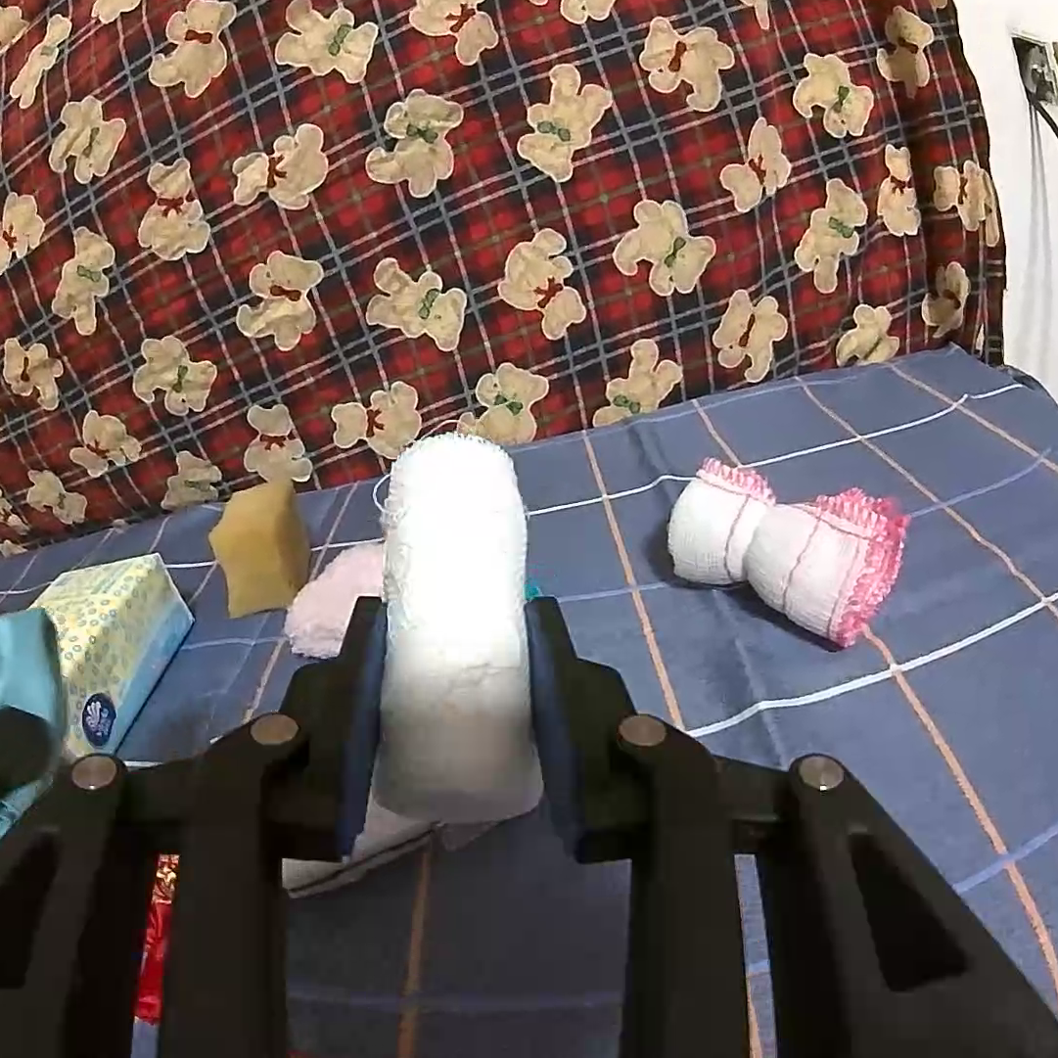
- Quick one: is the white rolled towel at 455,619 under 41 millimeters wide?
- yes
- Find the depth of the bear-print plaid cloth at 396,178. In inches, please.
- 15.2 inches
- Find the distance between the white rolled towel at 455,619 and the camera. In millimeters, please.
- 106 millimeters
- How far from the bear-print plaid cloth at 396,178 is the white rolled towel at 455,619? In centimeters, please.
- 36.1 centimeters
